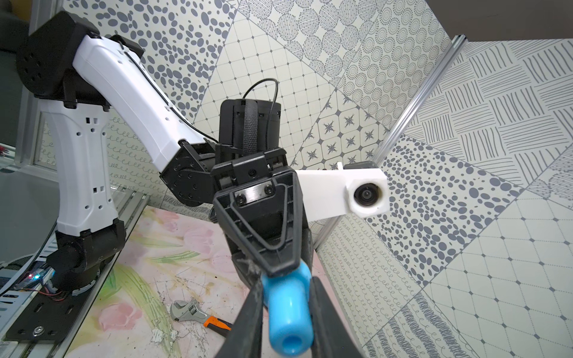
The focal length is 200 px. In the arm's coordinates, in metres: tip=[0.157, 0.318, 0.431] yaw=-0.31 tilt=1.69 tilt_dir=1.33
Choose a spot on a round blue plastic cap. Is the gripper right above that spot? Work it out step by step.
Round blue plastic cap: pixel (291, 336)
Spot straight below the gripper: (285, 289)
Error right in the image ≈ 0.001 m
Error up in the image ≈ -0.022 m
Image right, in the arm's axes = (cos(yaw), sin(yaw)) = (cos(-0.31), sin(-0.31)) = (0.952, -0.305)
Image up, in the arm's axes = (-sin(yaw), cos(yaw)) = (0.305, 0.952)
Move = error right × image right + error up × image up = 0.001 × (0.952, -0.305) + (-0.022) × (0.305, 0.952) = (-0.006, -0.021) m
New position = tip + move = (0.157, 0.318) + (-0.006, -0.021) = (0.151, 0.297) m
Length of the move = √((-0.006)² + (-0.021)²) = 0.022 m
Lined up (within 0.02 m)? 0.022 ≥ 0.02, so no
